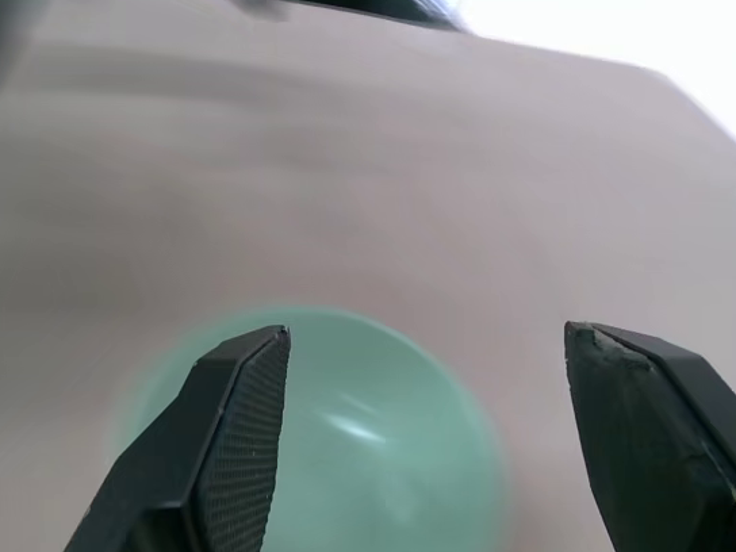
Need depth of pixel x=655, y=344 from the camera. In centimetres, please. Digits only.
8.0

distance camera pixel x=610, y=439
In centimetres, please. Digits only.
8.1

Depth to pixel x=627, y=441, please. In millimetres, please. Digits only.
76

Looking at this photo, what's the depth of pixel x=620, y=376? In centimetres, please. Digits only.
7.9

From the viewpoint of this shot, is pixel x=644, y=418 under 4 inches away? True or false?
true

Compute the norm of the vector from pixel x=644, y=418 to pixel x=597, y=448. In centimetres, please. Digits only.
1.8

